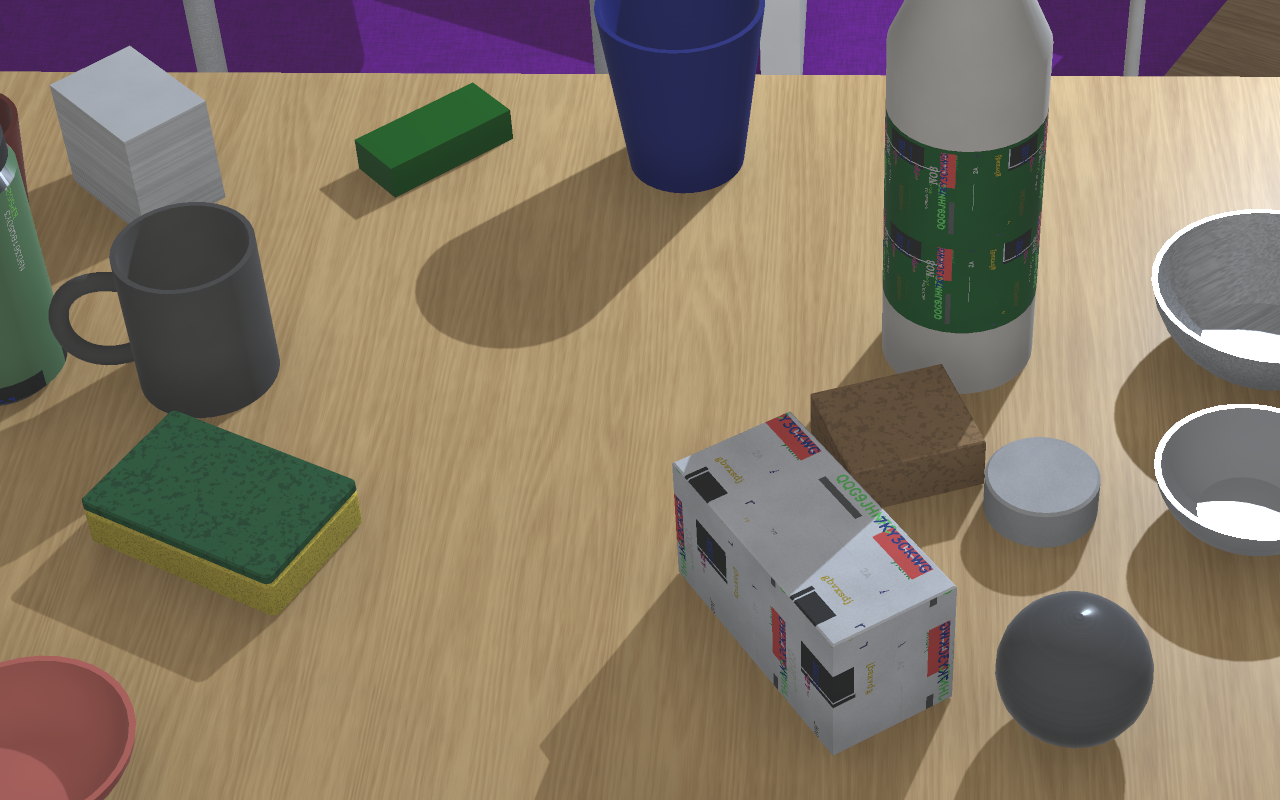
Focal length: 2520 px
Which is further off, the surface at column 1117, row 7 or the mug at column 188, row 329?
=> surface at column 1117, row 7
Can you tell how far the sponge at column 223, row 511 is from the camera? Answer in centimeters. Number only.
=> 118.1
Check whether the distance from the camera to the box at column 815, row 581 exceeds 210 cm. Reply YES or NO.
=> NO
